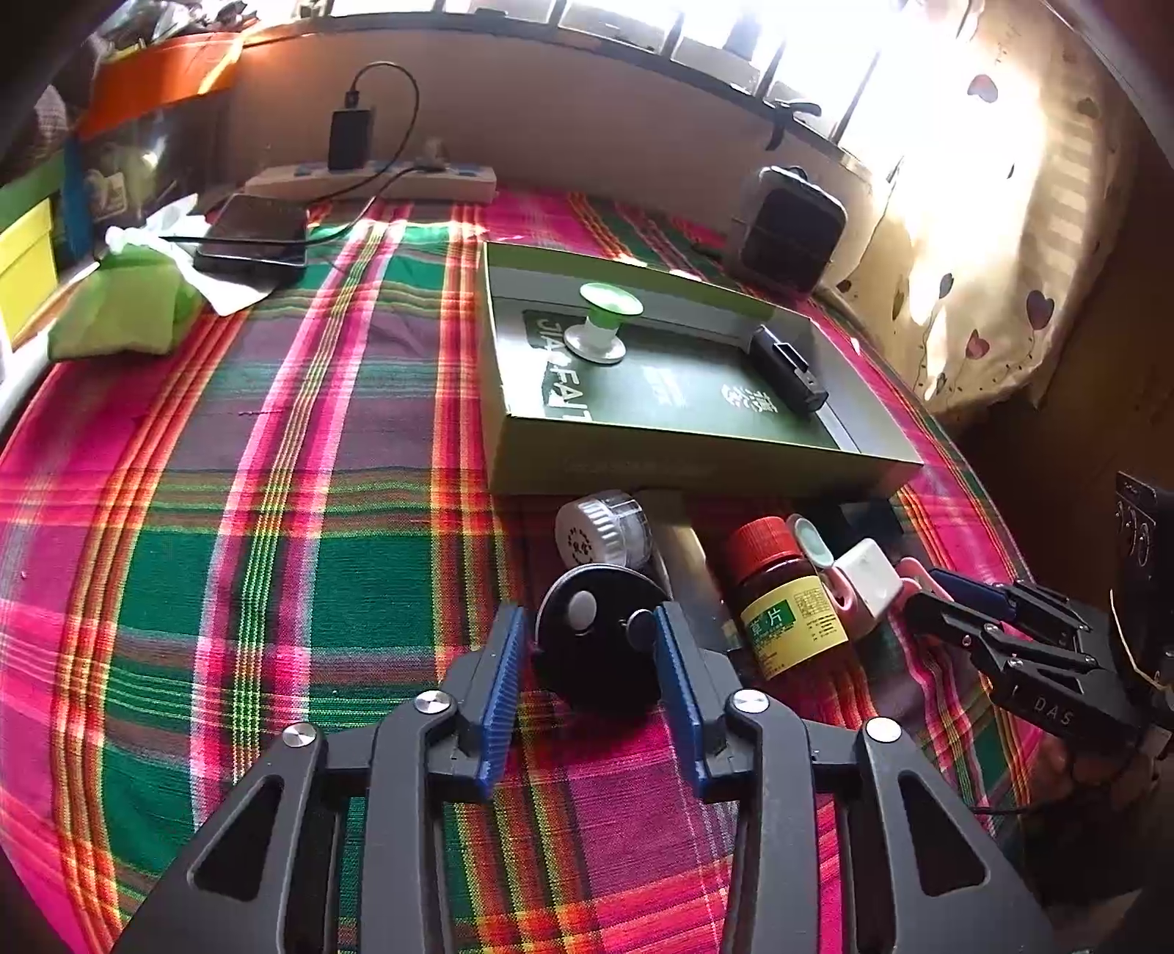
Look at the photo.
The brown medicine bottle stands 1.2 in high.
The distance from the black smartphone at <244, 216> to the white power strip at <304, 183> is 4.6 in.
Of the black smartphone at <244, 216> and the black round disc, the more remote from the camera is the black smartphone.
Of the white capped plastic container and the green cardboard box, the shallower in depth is the white capped plastic container.
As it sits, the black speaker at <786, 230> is 4.8 in tall.
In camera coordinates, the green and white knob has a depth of 8.8 in.
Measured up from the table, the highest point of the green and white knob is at 1.3 in.
